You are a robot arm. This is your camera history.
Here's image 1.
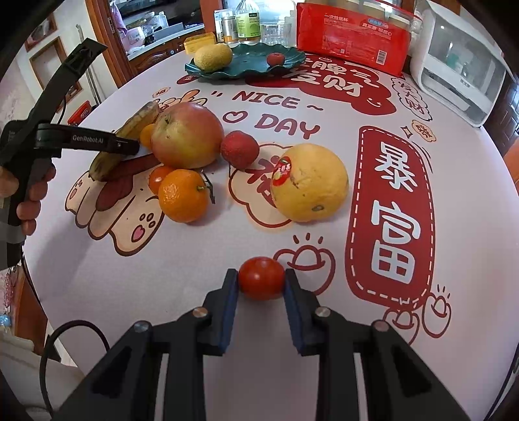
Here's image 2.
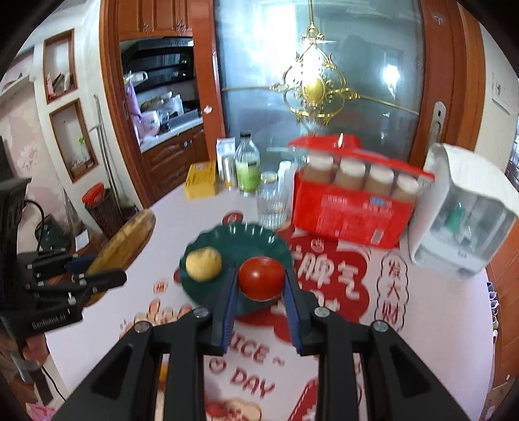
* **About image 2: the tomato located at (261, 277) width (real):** 28 mm.
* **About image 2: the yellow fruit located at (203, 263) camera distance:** 368 mm.
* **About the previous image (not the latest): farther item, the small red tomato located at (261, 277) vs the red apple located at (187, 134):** The red apple.
